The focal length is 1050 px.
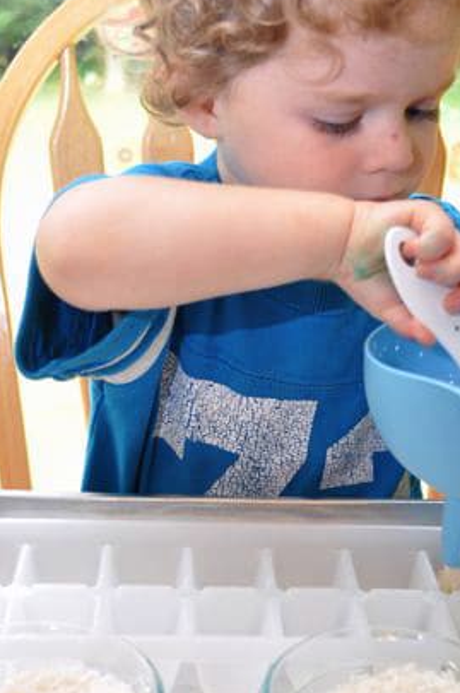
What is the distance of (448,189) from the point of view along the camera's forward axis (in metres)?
2.50

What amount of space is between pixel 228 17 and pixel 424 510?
16.0 inches

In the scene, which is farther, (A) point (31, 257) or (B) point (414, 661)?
(A) point (31, 257)

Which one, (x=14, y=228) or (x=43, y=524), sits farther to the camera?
(x=14, y=228)

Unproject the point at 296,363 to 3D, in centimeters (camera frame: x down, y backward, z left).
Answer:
(2, -100, -6)

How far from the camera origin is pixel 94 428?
1.05 metres

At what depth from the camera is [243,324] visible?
3.30ft

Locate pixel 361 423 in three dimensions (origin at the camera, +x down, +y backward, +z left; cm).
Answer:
(8, -102, -13)

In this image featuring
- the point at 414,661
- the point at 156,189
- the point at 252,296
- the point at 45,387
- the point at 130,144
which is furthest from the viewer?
the point at 45,387

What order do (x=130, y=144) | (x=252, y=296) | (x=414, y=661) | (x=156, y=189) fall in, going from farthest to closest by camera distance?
(x=130, y=144) > (x=252, y=296) > (x=156, y=189) > (x=414, y=661)

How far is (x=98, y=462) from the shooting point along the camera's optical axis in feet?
3.47

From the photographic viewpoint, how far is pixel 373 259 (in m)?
0.69

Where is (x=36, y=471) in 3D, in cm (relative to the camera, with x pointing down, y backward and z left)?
(32, -269, 49)

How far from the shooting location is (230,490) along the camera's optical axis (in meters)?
1.00

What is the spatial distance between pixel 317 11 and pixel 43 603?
46 centimetres

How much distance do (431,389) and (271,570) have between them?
24cm

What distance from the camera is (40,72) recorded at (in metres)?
1.16

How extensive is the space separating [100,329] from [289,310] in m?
0.20

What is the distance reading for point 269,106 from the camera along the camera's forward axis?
31.7 inches

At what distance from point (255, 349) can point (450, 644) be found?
17.2 inches

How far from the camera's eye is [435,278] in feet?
2.12

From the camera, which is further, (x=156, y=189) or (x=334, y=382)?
(x=334, y=382)

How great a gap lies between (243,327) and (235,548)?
0.30 metres
